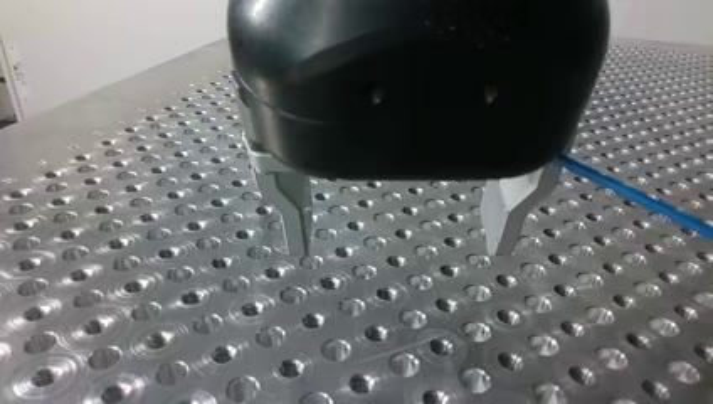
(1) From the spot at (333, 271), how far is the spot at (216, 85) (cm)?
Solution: 23.5
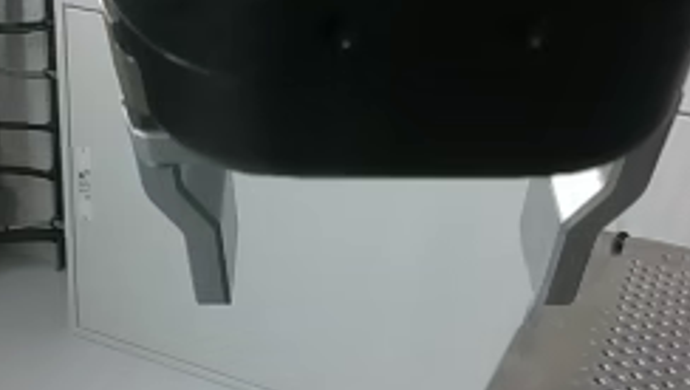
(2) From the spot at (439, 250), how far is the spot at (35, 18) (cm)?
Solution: 105.9
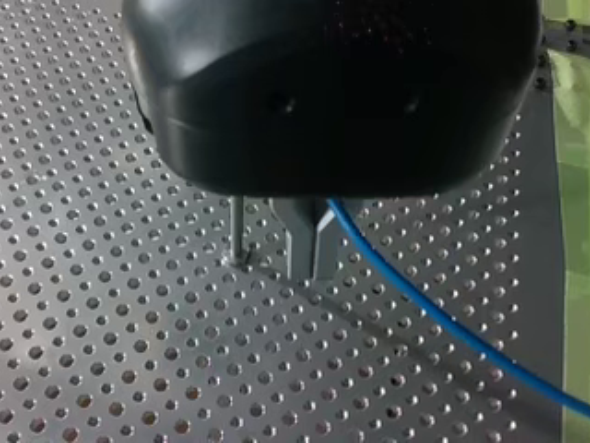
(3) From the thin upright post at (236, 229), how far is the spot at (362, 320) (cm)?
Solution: 10.2
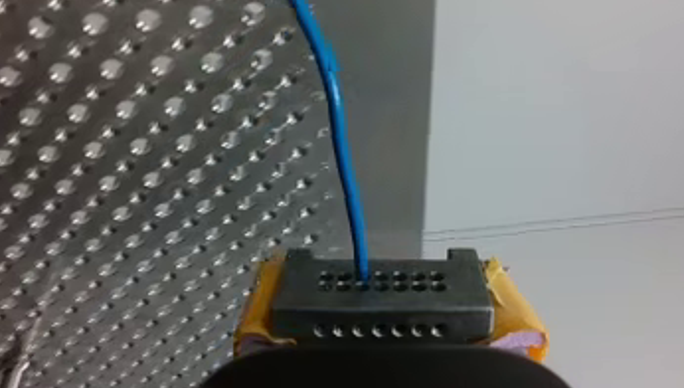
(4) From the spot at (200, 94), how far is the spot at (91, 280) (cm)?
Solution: 13.8
